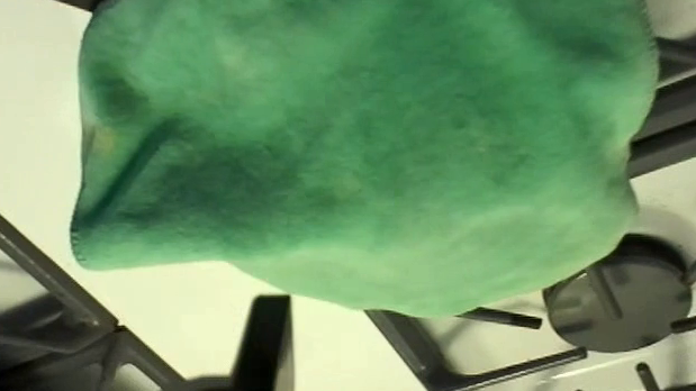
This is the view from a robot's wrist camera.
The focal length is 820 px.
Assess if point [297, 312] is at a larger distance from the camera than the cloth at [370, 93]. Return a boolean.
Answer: True
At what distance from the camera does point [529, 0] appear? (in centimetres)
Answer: It's roughly 23.2 centimetres from the lens.
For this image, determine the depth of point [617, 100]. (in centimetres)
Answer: Somewhere near 24.2 centimetres.
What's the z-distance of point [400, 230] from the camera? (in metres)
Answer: Looks like 0.251 metres.
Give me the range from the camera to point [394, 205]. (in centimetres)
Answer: Approximately 24.7 centimetres.
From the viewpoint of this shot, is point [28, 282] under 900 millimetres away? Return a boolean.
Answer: True
